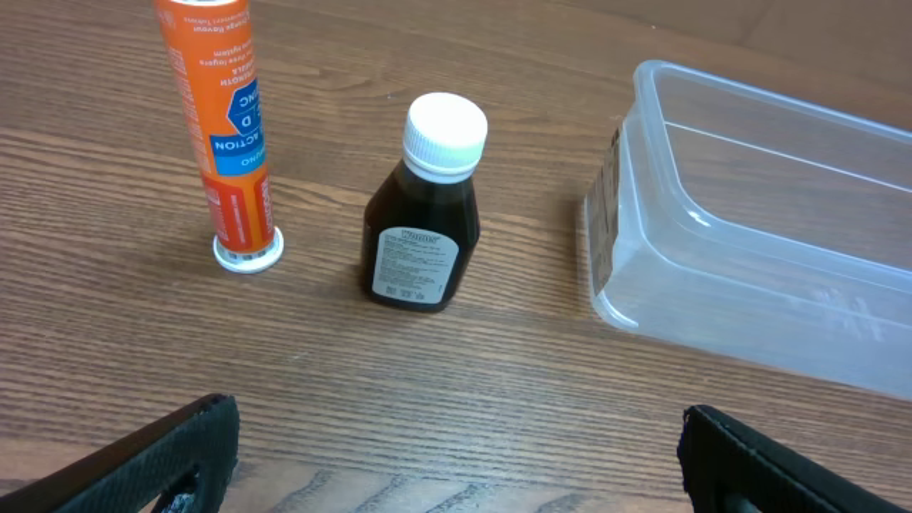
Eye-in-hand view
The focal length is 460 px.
<question>How wide is the white cap, for grasping purposes (inches)?</question>
<answer>1.1</answer>
<question>How far from the orange tube at (223, 128) is the white cap at (445, 136) (inches)?</question>
<answer>3.2</answer>
<question>Estimate how far from the lens the white cap is. I need it in inches.</question>
<answer>6.3</answer>
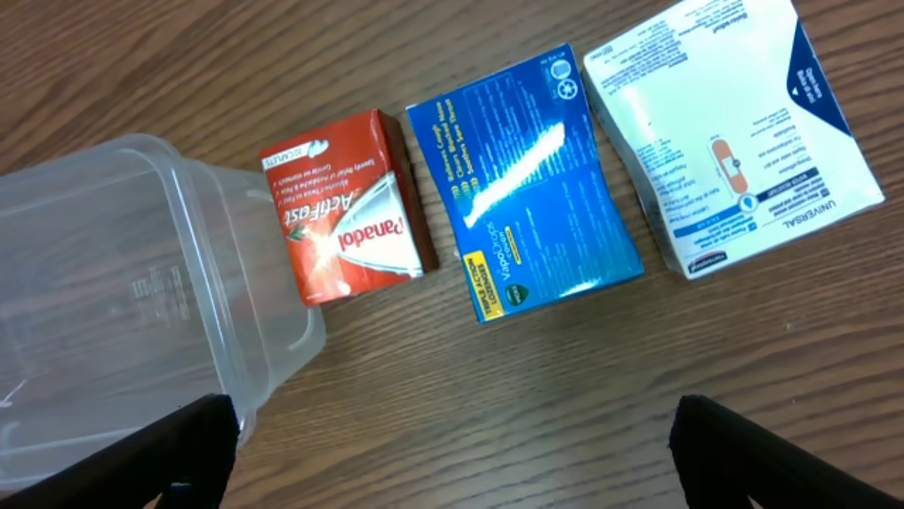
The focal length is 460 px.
<question>How wide is the glossy blue box at (526, 180), for grasping purposes (inches)?</question>
<answer>2.9</answer>
<question>How far from the glossy blue box at (526, 180) is the red box at (346, 208) (inches)?</question>
<answer>3.6</answer>
<question>Estimate how far from the lens the white box at (732, 135) is. I need it in inches.</question>
<answer>7.3</answer>
